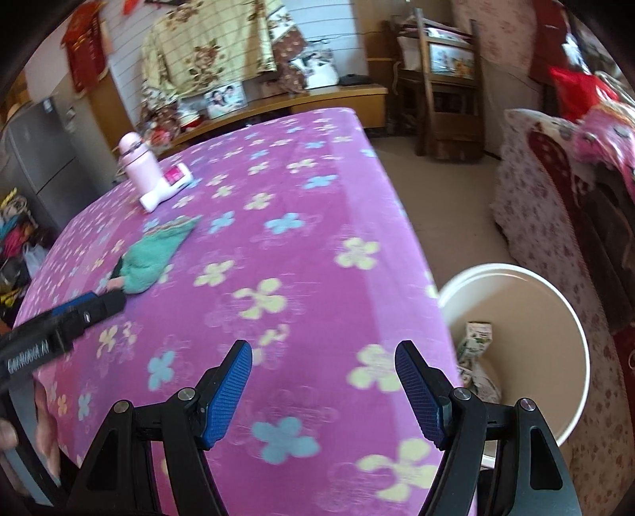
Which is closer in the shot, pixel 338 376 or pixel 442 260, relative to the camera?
pixel 338 376

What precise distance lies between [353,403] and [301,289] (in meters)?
0.102

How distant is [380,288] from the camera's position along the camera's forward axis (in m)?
0.192

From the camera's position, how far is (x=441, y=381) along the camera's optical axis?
7.8 centimetres

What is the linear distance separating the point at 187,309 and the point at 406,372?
205mm

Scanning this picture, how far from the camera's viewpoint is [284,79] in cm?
103.3

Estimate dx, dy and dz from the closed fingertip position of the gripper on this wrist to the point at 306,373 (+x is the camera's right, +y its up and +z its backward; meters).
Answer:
(-0.010, -0.026, -0.031)

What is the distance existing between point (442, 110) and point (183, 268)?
142.8cm

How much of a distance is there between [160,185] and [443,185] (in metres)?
1.113

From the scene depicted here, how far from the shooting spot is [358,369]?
0.511 feet

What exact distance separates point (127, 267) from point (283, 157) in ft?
1.015

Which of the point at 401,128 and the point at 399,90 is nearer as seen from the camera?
the point at 399,90

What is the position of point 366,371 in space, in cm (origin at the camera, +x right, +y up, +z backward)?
(3.1, -5.9, -15.4)

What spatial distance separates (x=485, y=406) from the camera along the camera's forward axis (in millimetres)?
63

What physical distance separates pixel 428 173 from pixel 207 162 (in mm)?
1041

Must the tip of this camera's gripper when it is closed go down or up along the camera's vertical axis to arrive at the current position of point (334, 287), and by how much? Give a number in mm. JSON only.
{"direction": "up", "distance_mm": 33}

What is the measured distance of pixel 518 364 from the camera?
0.320 metres

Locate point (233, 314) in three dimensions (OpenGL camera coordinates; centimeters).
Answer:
(-7.5, -2.8, -20.2)

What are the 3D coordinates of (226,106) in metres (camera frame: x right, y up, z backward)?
(-0.589, 1.101, -1.160)

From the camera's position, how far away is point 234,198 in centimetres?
32.9

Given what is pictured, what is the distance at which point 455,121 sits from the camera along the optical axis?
929 millimetres

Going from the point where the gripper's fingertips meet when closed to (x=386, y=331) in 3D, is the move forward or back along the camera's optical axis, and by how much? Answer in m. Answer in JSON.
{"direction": "forward", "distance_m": 0.040}

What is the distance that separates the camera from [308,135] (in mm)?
452

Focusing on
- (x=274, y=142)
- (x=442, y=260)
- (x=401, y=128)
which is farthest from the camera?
(x=401, y=128)

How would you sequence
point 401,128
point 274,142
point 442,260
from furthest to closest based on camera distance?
point 401,128 > point 442,260 > point 274,142

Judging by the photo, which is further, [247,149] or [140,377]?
[247,149]

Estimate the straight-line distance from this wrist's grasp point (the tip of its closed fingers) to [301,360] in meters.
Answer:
0.044
